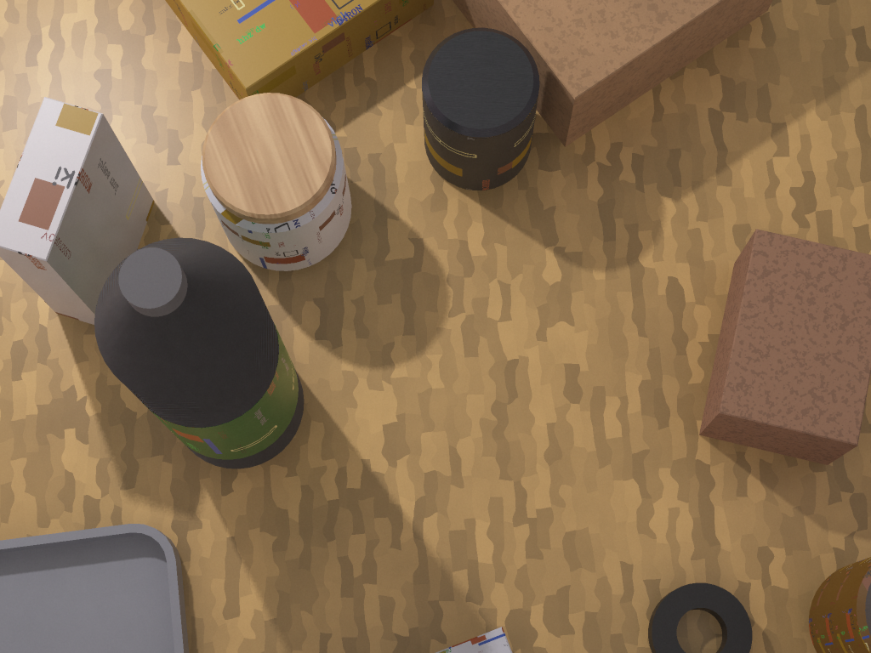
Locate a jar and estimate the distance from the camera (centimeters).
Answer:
[276, 181], 95.2 centimeters

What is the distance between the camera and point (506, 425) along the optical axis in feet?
3.37

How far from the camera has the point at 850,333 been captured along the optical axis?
0.96 meters

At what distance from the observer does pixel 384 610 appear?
1000 mm

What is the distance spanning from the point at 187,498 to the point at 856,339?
44.0 cm

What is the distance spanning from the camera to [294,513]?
1.02 m

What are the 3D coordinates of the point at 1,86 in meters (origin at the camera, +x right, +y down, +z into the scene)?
(-0.305, -0.169, 1.090)

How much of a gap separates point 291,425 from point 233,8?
0.28m

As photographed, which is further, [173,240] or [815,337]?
[815,337]

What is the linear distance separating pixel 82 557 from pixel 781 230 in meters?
0.52

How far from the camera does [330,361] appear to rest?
1040 mm

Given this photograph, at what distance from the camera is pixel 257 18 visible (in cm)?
103.3

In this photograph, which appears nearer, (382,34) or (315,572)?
(315,572)

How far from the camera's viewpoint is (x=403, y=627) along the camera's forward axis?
3.273 feet

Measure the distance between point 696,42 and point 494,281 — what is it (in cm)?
21.2

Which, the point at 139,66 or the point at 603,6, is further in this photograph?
the point at 139,66

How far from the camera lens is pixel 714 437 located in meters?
1.02

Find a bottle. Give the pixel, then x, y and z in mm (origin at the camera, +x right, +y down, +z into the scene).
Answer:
[201, 351], at (-117, 13, 776)

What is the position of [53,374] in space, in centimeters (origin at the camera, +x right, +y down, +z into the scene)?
(-25.6, 3.2, 104.0)
